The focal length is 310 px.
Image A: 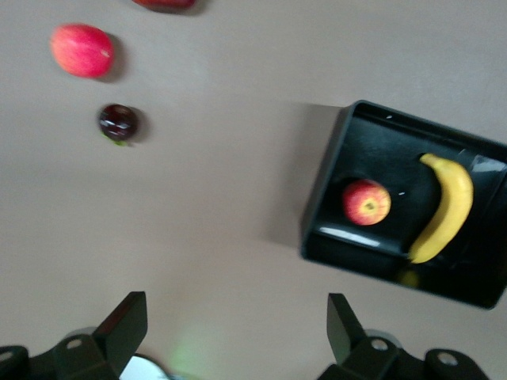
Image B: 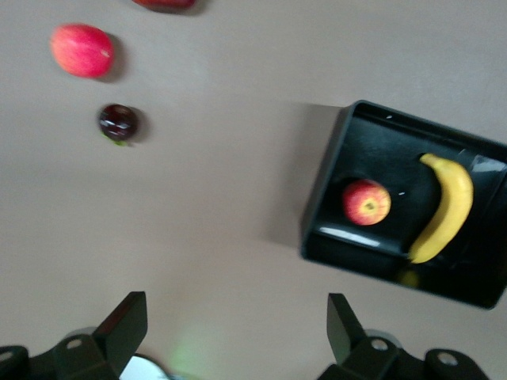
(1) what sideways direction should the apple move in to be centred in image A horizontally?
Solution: left
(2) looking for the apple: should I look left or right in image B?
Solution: right
